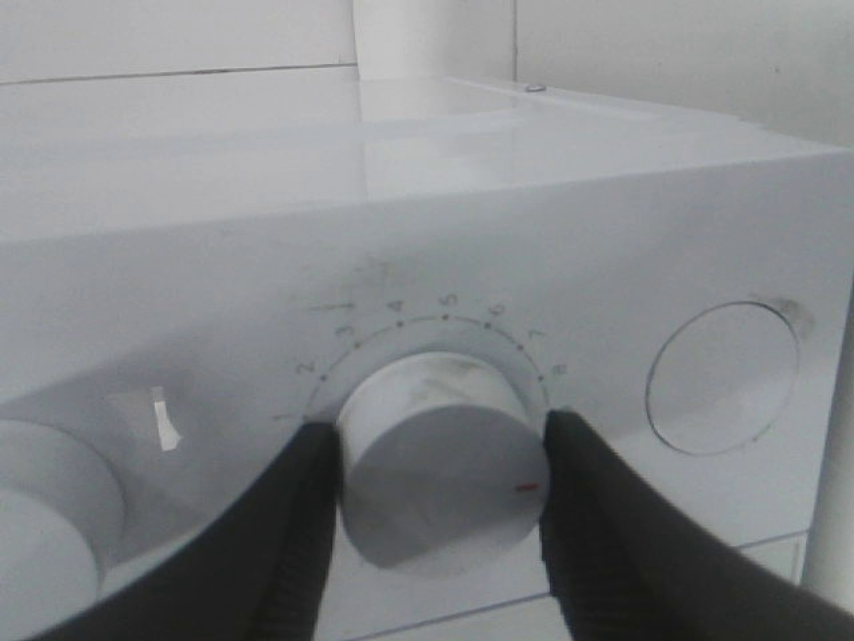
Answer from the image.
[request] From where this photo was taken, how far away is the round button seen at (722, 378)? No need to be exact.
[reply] It's about 14 centimeters away.
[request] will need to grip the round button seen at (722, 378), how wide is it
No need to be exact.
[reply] I'd estimate 3 centimeters.
